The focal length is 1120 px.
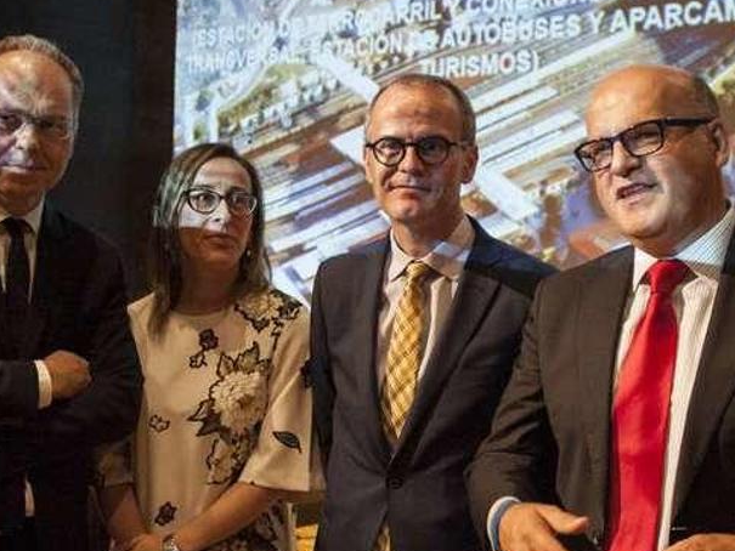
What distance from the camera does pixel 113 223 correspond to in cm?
560

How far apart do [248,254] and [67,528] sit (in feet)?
2.27

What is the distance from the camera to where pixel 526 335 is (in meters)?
1.98

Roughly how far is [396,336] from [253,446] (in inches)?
15.8

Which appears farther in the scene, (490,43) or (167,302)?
(490,43)

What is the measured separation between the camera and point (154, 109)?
570 cm

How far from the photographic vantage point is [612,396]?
174cm

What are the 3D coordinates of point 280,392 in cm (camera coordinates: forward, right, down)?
(241, -18, 25)

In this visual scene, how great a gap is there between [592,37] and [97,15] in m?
2.54

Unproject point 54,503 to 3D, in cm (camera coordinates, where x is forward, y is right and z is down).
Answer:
(226, -61, 44)

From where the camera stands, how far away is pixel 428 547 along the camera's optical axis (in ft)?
6.90

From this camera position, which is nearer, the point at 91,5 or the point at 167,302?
the point at 167,302

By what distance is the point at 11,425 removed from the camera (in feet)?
7.15

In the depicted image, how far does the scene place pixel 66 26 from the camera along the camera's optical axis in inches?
211

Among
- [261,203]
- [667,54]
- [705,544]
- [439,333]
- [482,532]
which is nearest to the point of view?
[705,544]

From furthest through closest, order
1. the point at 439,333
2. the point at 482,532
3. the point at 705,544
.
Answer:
the point at 439,333
the point at 482,532
the point at 705,544

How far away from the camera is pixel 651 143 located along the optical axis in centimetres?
179

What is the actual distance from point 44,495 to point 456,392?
2.71 feet

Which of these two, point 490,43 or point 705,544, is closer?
point 705,544

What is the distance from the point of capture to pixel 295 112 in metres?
5.02

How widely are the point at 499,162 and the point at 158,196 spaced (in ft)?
6.75

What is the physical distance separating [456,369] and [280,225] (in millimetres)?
2999

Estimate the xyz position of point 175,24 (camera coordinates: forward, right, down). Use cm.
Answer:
(561, -94, -123)
